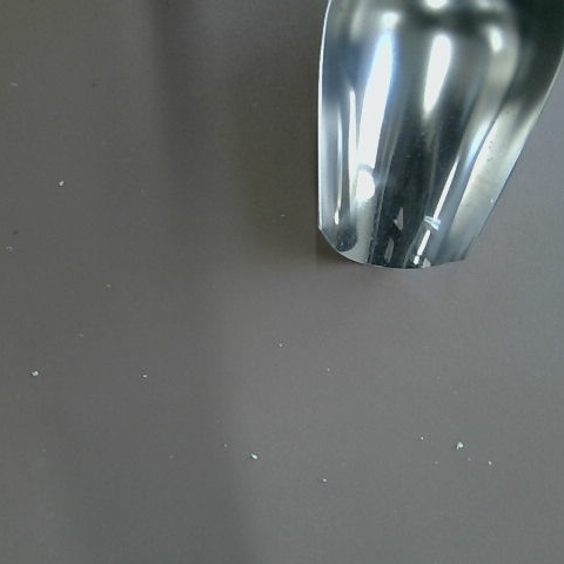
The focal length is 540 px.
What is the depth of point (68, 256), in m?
0.270
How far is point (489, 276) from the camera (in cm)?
26.6
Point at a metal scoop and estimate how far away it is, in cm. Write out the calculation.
Pixel: (436, 85)
Opposite edges: (320, 133), (528, 133)
Span in pixels = 528 − 320 = 208 px
Real span ≈ 8.9 cm
Depth = focal length × real span ÷ span in pixels = 540 × 8.9 ÷ 208 = 23.1 cm
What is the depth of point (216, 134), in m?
0.263
